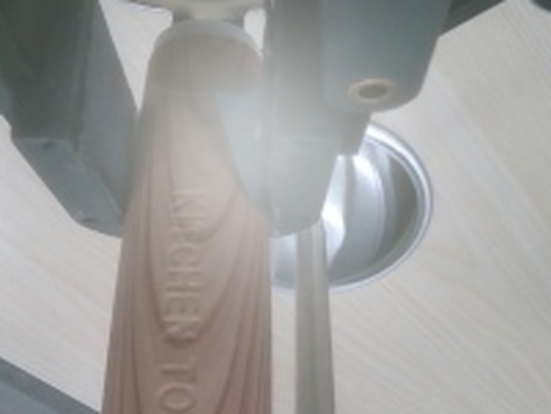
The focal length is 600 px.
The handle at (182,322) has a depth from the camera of 3 inches.
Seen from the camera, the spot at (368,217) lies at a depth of 15 inches.
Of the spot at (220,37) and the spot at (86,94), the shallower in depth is the spot at (86,94).
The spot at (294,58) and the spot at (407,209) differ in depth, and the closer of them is the spot at (294,58).
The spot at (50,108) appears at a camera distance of 3 inches.
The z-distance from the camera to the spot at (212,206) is 4 inches.
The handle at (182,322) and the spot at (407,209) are 12 inches apart.
